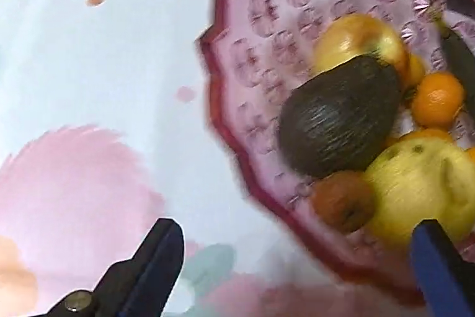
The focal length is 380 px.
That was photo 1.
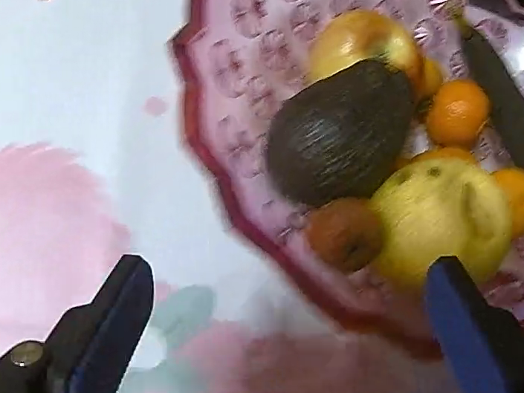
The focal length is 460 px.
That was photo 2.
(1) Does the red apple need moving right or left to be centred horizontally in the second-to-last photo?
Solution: left
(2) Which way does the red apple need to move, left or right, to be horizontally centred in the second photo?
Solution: left
